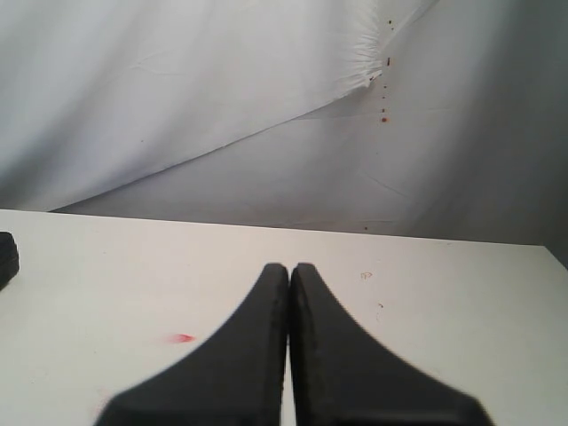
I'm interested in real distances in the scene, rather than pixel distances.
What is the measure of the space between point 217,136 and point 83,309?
48.7 cm

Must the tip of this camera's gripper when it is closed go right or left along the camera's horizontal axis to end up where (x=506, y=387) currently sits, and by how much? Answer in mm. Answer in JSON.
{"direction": "right", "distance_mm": 209}

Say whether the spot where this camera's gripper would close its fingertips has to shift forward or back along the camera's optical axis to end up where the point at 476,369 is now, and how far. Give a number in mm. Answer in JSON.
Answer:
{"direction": "forward", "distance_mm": 314}

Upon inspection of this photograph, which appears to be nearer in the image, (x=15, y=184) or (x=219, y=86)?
(x=219, y=86)

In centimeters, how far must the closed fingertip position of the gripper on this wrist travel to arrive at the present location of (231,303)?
40.9

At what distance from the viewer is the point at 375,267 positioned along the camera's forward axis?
59.7cm

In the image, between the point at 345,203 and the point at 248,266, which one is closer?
the point at 248,266

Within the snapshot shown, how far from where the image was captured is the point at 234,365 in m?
0.067

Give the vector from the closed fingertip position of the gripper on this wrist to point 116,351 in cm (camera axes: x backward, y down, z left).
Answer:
(-31.8, 12.3, 16.7)

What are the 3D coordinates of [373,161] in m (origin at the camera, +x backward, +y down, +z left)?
(-0.909, -0.068, -0.187)

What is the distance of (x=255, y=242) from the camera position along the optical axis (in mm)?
654

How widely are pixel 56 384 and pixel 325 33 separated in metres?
0.687

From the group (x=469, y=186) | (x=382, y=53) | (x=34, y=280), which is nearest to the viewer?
(x=34, y=280)

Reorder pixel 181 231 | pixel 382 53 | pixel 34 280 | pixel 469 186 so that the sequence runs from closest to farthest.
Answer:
pixel 34 280 < pixel 181 231 < pixel 382 53 < pixel 469 186

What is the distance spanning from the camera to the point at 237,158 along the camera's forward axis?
3.028 feet

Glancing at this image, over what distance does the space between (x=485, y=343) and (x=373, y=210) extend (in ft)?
1.619

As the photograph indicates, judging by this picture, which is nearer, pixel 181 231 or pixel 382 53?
pixel 181 231

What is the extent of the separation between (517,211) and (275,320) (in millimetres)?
981

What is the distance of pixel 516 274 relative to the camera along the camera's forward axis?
599 mm

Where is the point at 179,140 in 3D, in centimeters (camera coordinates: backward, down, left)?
(-91.0, -11.2, 21.5)

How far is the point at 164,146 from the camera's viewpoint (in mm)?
916

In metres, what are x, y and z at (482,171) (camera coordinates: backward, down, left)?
(-0.904, -0.047, -0.409)

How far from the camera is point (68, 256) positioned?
60.5cm

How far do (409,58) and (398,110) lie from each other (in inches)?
3.91

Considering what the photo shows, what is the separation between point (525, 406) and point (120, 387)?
14.40 inches

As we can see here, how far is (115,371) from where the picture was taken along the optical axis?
414mm

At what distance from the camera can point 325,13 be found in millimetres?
800
